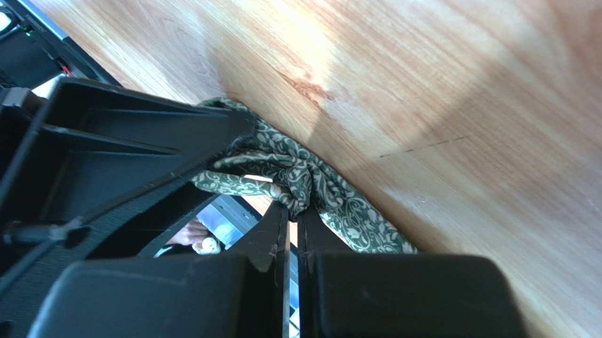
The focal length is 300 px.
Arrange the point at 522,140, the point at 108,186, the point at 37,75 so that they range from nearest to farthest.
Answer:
the point at 522,140
the point at 108,186
the point at 37,75

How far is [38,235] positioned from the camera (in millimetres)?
98

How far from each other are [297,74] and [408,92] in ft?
0.129

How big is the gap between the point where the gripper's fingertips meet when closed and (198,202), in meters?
0.048

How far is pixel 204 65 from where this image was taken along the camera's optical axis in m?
0.143

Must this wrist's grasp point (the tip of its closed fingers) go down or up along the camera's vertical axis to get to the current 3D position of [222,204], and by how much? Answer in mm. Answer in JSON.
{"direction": "down", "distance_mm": 28}

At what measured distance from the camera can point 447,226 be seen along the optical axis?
10.2 cm

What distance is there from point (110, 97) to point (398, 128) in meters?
0.118

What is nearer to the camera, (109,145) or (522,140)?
(522,140)

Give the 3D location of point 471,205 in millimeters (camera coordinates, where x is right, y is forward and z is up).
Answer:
(51, 87, -11)

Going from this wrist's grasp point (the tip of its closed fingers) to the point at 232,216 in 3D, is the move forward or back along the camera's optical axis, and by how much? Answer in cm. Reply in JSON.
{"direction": "forward", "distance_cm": 22.9}

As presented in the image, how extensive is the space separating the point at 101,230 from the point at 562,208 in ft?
0.456

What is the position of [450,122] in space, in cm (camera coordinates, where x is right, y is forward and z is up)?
(3.7, 7.2, 1.1)

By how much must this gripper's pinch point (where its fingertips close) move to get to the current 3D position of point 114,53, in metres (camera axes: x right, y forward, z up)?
(-0.145, 0.090, 0.109)

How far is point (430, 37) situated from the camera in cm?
6.2

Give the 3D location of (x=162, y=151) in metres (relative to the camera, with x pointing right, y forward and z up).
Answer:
(-0.055, 0.122, 0.007)

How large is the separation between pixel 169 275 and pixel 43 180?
0.366 ft

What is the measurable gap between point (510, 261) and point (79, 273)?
110mm

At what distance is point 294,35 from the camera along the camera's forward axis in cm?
8.8

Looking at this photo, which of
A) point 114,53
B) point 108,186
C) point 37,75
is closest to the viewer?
point 108,186

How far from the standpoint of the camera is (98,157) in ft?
0.401

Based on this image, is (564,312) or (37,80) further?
(37,80)

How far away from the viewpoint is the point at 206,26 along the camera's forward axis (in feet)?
0.383

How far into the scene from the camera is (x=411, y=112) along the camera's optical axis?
7.9cm

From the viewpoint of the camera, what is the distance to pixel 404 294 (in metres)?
0.032

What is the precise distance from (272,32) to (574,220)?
92 millimetres

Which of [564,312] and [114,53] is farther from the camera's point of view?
[114,53]
